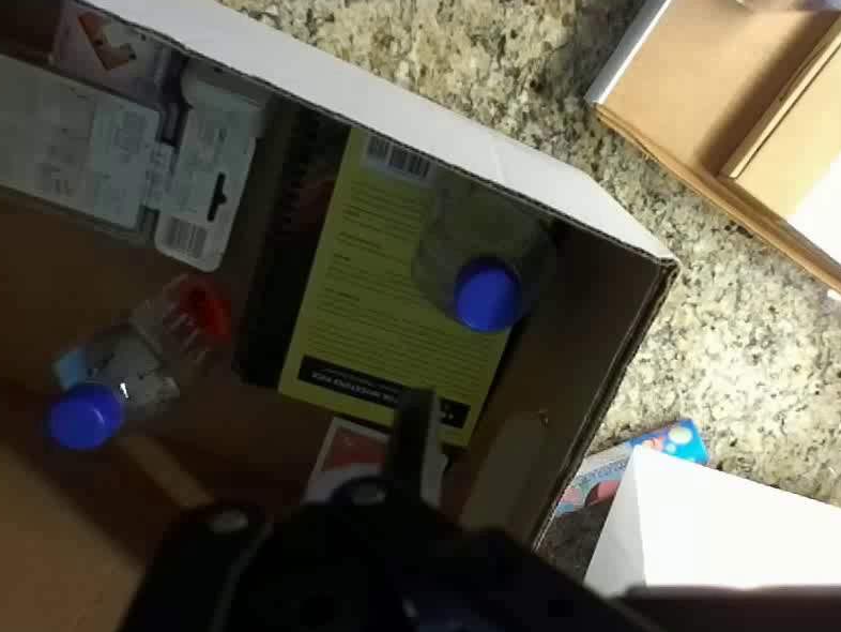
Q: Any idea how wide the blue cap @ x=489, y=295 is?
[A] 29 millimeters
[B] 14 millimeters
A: [A] 29 millimeters
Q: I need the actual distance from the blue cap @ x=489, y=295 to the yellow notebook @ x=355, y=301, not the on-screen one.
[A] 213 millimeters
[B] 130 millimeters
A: [A] 213 millimeters
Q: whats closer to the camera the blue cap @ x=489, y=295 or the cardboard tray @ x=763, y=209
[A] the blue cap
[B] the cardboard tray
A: [A] the blue cap
